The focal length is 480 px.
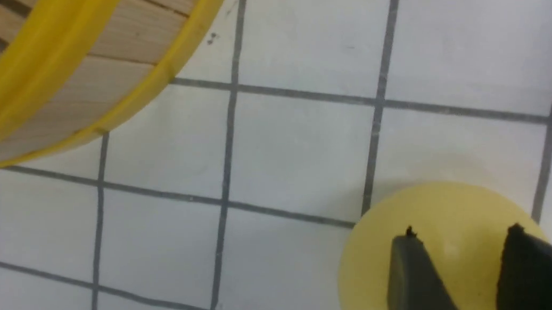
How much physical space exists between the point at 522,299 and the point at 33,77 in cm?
12.2

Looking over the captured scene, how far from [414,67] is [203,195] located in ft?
0.270

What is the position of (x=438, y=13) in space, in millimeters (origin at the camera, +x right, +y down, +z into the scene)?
(48, -42, 144)

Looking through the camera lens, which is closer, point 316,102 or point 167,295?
point 316,102

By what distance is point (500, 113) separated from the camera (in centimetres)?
14.3

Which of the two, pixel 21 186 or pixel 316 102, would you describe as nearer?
pixel 316 102

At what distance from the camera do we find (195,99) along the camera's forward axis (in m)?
0.167

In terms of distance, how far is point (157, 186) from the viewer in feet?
0.571

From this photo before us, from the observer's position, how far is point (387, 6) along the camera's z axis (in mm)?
148

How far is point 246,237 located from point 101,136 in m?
0.066

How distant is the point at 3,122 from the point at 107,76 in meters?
0.030

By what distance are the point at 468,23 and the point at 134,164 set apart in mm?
120

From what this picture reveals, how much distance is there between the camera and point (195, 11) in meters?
0.149

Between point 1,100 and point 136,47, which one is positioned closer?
point 1,100

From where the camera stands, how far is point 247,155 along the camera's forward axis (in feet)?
0.538

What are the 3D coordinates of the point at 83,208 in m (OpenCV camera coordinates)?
(-0.073, 0.020, 0.183)

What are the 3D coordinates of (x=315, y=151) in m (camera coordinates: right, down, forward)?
(0.013, -0.001, 0.158)

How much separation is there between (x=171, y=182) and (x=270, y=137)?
0.040 m

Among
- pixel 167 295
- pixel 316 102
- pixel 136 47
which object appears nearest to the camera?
pixel 136 47

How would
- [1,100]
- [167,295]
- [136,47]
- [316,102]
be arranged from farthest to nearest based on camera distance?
[167,295] → [316,102] → [136,47] → [1,100]

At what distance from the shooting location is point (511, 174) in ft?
0.470

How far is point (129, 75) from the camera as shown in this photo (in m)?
0.146

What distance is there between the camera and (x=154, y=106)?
0.172m
